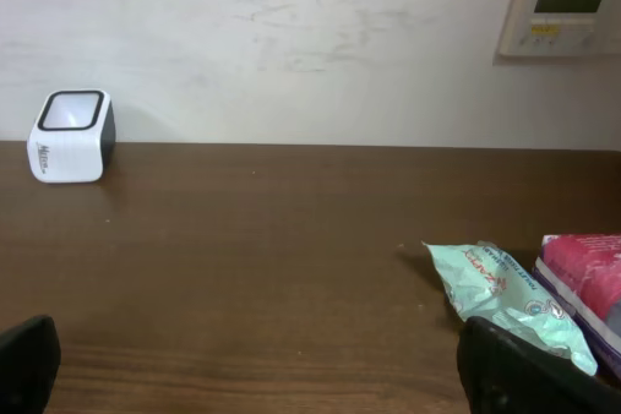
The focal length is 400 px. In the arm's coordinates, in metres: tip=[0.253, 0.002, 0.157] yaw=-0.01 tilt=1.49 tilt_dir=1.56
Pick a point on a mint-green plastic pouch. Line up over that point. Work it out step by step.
Mint-green plastic pouch: pixel (493, 290)
Spot straight below the gripper: below the picture
Error right in the picture: about 0.179 m
Error up in the picture: about 0.158 m
Picture right, in the arm's axes = (cos(yaw), sin(yaw)) = (cos(-0.01), sin(-0.01)) = (1.000, -0.010)
Picture up, in the arm's axes = (-sin(yaw), cos(yaw)) = (0.010, 1.000)
Move = error right * picture right + error up * picture up = 0.179 * (1.000, -0.010) + 0.158 * (0.010, 1.000) = (0.181, 0.156) m
New position = tip + move = (0.253, 0.002) + (0.181, 0.156) = (0.434, 0.158) m
Distance to move = sqrt(0.181^2 + 0.156^2) = 0.239 m
Lined up to begin with (within 0.02 m)? 0.239 >= 0.02, so no
